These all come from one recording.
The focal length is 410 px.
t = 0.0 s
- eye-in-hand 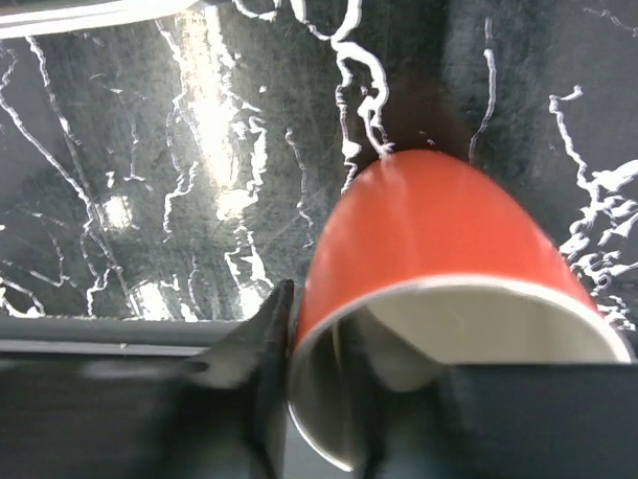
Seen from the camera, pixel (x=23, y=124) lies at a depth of 18.4 cm.
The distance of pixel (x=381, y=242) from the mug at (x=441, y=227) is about 1.6 cm.
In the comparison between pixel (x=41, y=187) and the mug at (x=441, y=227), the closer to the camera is the mug at (x=441, y=227).
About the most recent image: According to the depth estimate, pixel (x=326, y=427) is 11.8 cm from the camera.
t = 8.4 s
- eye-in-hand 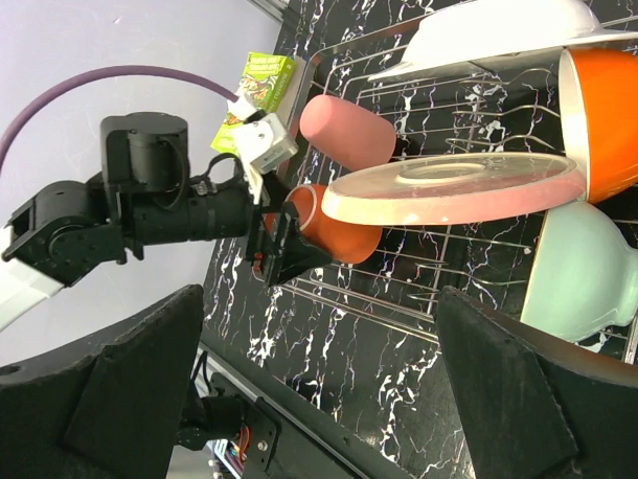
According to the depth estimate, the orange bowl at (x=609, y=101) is 25.4 cm from the camera.
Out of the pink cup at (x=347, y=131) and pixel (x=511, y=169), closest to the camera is pixel (x=511, y=169).
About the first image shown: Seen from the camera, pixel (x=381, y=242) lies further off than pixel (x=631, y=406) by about 7.7 cm.
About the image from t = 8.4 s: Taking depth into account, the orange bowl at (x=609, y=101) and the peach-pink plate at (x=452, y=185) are 10.6 cm apart.
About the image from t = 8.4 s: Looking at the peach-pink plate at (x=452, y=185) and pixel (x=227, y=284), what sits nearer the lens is the peach-pink plate at (x=452, y=185).
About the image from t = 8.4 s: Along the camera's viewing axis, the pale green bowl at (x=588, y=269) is 24.9 cm out.
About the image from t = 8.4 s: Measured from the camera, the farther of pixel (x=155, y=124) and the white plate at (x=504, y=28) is pixel (x=155, y=124).
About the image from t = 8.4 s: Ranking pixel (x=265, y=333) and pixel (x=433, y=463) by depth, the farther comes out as pixel (x=265, y=333).
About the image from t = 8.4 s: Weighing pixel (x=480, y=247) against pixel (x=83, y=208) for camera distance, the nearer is pixel (x=83, y=208).
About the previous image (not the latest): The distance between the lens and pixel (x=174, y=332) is 24.8 cm.
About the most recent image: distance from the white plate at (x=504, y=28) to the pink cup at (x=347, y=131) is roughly 21.9 cm
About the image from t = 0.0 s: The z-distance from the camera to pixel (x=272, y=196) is 19.0 cm.
